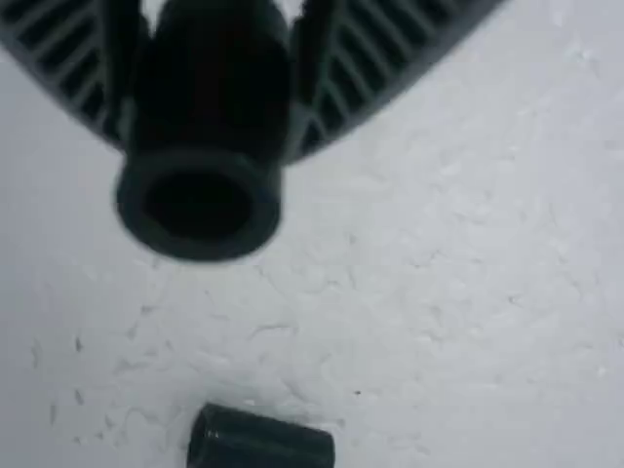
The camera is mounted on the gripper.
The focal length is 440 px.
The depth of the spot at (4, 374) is 25.8 centimetres.
